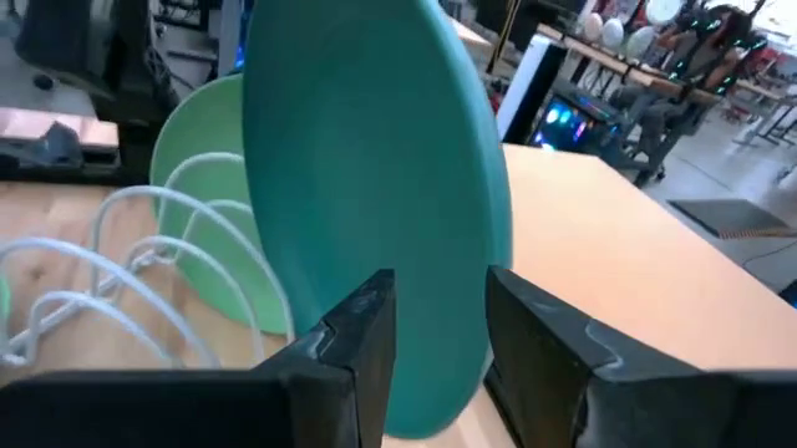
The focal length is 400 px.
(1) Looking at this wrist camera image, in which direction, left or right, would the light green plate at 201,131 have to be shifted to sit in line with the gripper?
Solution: right
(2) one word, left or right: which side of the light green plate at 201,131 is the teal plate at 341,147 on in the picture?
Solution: right
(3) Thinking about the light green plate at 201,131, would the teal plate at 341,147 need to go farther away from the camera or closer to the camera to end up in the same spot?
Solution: farther
